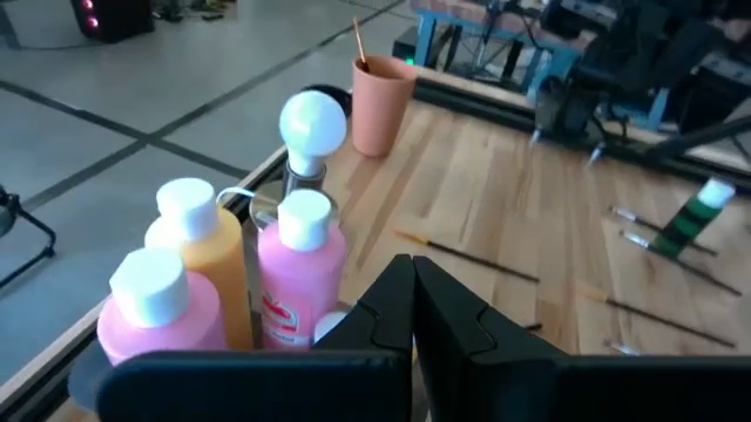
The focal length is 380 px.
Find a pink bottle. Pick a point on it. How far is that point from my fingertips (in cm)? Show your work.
Where the fingertips would meet: pixel (413, 280), depth ~ 11.0 cm
Pink bottle: pixel (300, 242), depth ~ 20.2 cm
Forward = object depth - fingertip depth = 20.2 - 11.0 = 9.2 cm
Right of the fingertips ~ -5.1 cm
Down from the fingertips ~ -0.4 cm
Total distance = sqrt(forward**2 + right**2 + down**2) = sqrt(9.2**2 + (-5.1)**2 + (-0.4)**2) = 10.5 cm
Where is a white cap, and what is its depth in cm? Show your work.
Position in the image: (149, 287)
Edge pixels: (141, 248), (158, 326)
Size in the image = sqrt((158 - 141)**2 + (326 - 248)**2) = 80 px
Real size ~ 3.4 cm
Distance = focal length * real size / size in the image = 380 * 3.4 / 80 = 16.1 cm
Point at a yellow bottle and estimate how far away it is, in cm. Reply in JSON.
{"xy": [196, 227], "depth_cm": 19.3}
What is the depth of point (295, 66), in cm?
298.8
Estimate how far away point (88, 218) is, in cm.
148.1
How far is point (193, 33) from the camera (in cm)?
320.3
